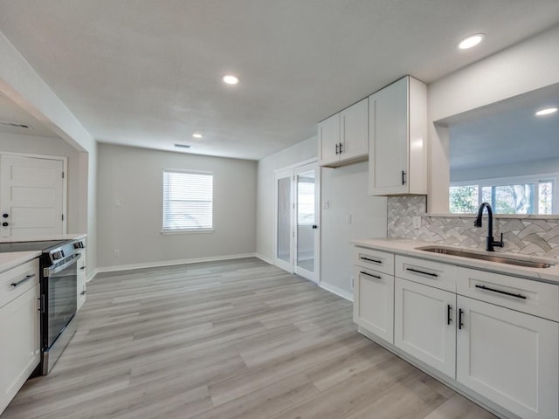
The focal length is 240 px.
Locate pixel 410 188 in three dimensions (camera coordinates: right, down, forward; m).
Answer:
(1.21, -0.19, 2.19)

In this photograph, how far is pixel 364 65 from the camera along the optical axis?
2020 millimetres

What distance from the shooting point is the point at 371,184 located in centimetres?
254

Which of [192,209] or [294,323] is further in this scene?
[192,209]

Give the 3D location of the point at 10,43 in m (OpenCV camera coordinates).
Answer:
(-2.00, -1.24, 1.77)

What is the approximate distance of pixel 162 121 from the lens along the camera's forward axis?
11.1ft

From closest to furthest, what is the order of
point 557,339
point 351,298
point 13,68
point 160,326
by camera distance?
1. point 557,339
2. point 13,68
3. point 160,326
4. point 351,298

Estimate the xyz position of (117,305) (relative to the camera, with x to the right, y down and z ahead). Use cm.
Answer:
(-206, 123, 302)

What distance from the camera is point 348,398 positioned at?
159 cm

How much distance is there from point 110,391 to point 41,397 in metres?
0.41

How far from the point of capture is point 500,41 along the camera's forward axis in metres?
1.71

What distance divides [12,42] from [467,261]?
3.57 meters

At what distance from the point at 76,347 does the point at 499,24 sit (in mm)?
4109

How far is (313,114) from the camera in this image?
10.1 feet

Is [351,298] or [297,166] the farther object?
[297,166]

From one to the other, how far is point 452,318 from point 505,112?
70.6 inches

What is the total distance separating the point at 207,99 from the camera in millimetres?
2684

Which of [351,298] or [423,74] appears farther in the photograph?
[351,298]

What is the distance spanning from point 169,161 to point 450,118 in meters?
4.94

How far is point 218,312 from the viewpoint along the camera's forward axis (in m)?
2.88

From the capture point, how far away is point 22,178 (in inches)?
152

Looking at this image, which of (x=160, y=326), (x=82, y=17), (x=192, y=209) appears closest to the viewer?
(x=82, y=17)

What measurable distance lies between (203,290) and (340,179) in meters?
2.64
